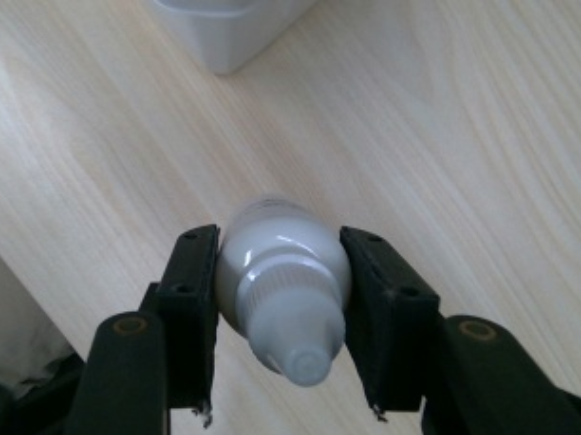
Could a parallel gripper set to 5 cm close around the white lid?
Yes
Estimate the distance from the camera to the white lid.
Roughly 7.2 cm.
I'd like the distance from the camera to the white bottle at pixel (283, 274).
I'd estimate 7.9 cm.
